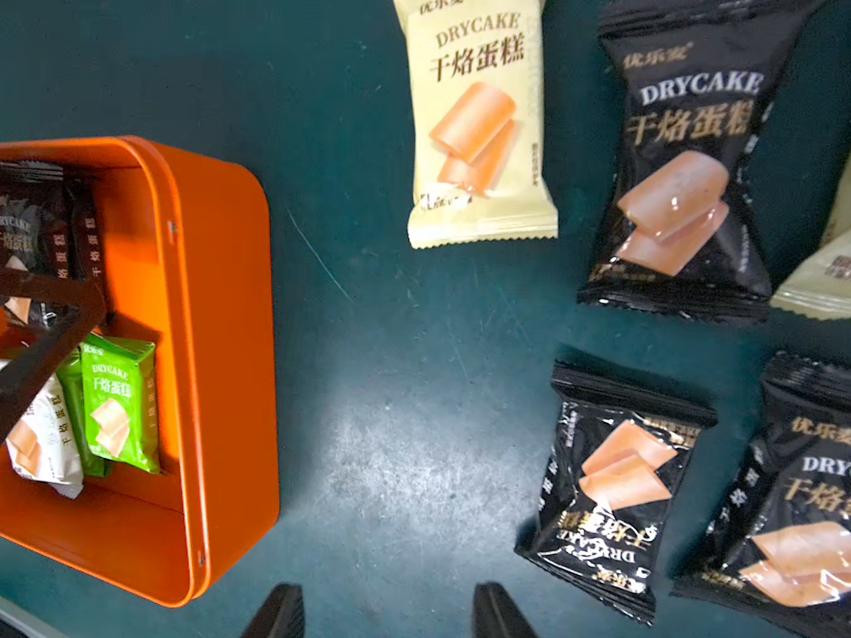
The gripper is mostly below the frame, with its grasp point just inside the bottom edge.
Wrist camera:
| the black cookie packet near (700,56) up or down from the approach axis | up |
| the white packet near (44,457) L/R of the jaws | left |
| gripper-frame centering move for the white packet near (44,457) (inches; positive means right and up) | [-7.8, -2.5] |
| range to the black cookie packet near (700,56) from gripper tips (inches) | 6.3 |
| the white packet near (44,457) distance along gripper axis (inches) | 5.5 |
